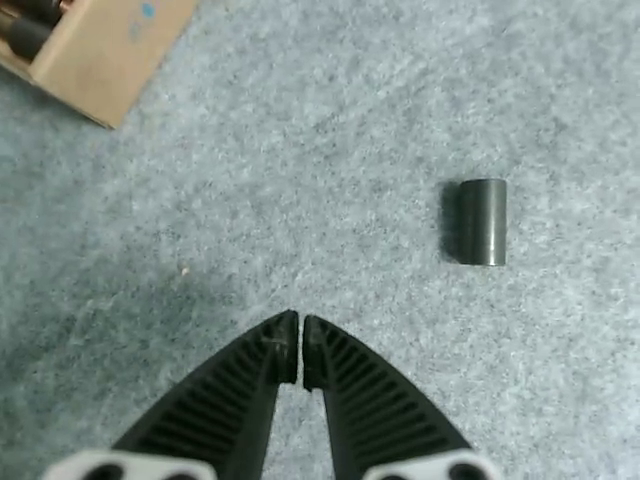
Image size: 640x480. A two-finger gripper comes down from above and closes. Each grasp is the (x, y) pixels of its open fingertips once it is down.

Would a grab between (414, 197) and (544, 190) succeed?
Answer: Yes

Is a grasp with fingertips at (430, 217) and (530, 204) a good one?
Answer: Yes

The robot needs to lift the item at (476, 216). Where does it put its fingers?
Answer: [[430, 226], [529, 225]]

